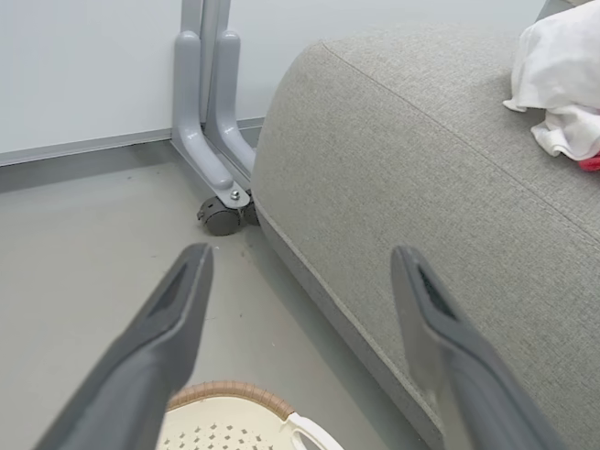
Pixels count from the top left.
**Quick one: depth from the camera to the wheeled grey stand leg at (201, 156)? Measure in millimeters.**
712 mm.

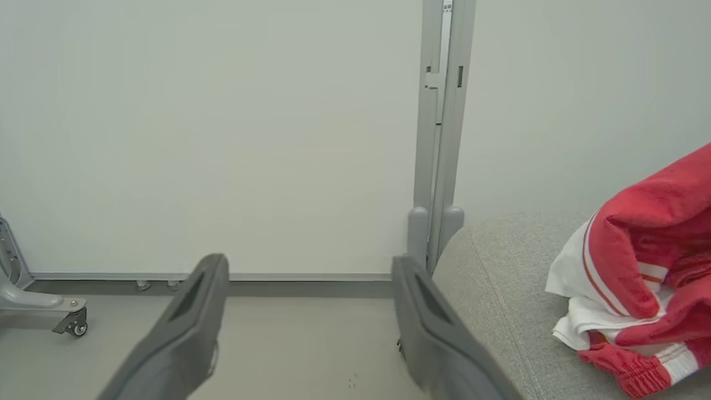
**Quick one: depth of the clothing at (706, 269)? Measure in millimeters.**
294 mm.

